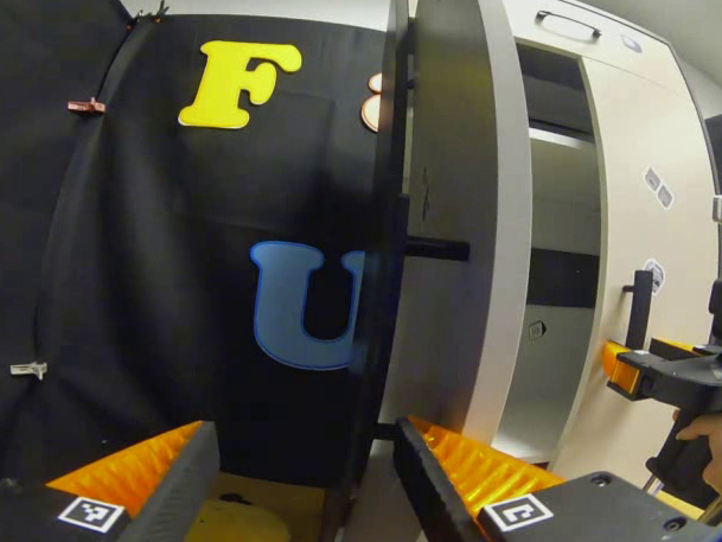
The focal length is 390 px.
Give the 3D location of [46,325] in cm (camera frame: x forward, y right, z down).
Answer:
(58.3, -64.3, 14.6)

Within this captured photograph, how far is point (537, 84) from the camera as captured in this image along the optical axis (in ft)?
1.734

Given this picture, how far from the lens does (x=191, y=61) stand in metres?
0.758

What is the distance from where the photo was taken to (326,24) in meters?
0.890

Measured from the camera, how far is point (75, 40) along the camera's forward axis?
49.8 cm

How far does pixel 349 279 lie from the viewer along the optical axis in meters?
0.840

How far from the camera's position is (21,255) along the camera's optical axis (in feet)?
1.660

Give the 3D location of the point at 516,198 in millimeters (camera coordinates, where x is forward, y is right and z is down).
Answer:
(129, 58, -29)

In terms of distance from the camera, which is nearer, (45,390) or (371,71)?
(45,390)

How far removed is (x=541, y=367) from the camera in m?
0.671

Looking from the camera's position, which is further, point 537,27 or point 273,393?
point 273,393

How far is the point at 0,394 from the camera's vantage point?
1.419 feet

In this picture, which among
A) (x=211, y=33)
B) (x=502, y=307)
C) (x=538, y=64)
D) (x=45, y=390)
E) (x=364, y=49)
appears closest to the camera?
(x=502, y=307)

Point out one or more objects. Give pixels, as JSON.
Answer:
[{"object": "yellow coaster", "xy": [237, 534]}]

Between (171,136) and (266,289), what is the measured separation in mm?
460

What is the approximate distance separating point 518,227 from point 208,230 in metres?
0.753

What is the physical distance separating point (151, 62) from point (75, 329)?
2.527ft

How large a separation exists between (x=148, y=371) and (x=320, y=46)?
1043 millimetres
